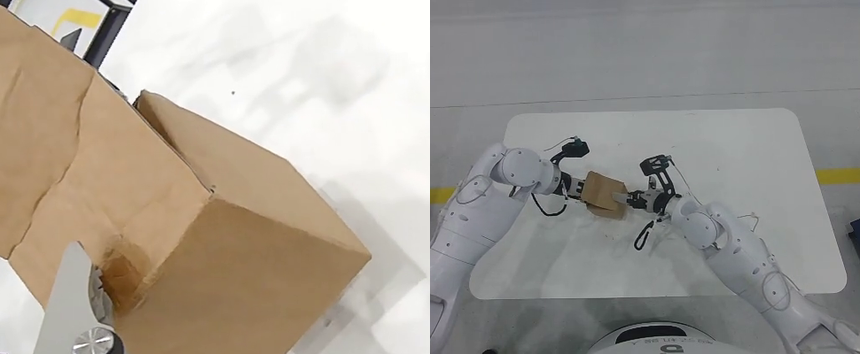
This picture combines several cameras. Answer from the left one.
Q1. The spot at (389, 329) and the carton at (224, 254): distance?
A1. 0.09 m

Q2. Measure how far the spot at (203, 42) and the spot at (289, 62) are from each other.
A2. 0.11 m

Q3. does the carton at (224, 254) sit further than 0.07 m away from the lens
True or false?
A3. true

